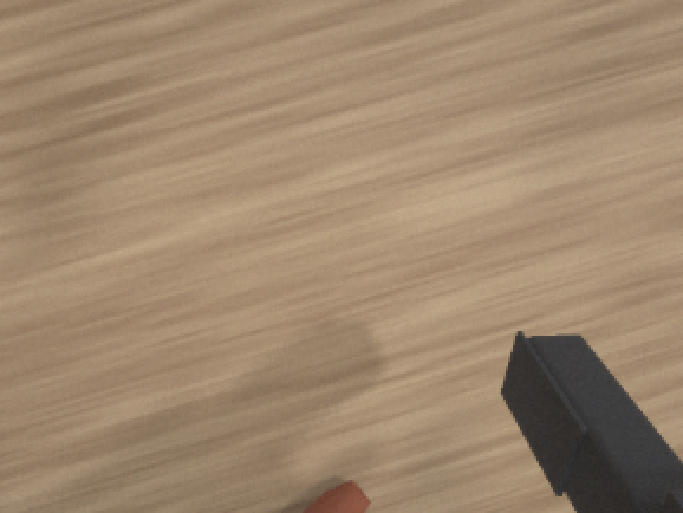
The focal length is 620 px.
(1) Estimate depth: pixel (53, 211). Use cm. Number only.
Solution: 13.7
(2) Depth to pixel (483, 86), please. Use cm. Number only.
Solution: 15.9
(3) Would you say pixel (438, 109) is behind pixel (15, 55), depth-wise, from the camera's view? True or false?
Solution: true
(4) what depth is pixel (57, 317) at
Use cm. Number only.
Solution: 14.1
